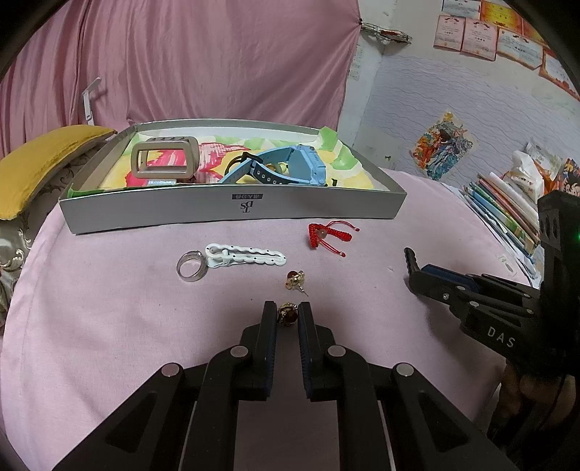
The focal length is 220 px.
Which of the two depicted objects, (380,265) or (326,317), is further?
(380,265)

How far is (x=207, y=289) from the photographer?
131mm

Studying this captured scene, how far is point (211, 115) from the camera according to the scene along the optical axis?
1045 mm

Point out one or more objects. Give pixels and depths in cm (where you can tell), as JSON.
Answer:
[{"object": "red cord bracelet", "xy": [324, 234]}, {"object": "white hair clip", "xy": [247, 255], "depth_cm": 15.4}, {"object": "yellow cushion", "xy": [44, 163]}, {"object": "beige buckle", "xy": [165, 161]}, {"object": "pink curtain", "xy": [203, 58]}, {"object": "red stone", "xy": [287, 315], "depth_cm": 12.3}]

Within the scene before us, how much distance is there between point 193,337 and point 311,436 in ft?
0.265

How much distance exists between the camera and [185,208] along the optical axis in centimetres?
15.5

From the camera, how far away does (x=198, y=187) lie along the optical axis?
0.472 feet

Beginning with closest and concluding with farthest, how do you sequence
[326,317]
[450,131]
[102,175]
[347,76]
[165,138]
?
[326,317], [165,138], [102,175], [450,131], [347,76]

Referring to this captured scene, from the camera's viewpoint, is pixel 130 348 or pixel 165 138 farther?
pixel 165 138

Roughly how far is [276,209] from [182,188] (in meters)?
0.078

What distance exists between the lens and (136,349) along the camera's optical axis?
3.61 inches

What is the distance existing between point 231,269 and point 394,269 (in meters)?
0.139

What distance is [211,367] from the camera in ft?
0.206

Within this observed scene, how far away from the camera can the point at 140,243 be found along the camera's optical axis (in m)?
0.143

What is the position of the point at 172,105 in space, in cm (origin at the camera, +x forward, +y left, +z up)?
(92.1, 63.8, 81.8)

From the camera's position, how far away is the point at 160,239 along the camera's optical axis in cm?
15.1

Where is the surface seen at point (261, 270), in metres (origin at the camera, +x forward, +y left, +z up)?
(0.152, 0.017, -0.012)

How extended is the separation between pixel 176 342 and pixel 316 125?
4.812 ft
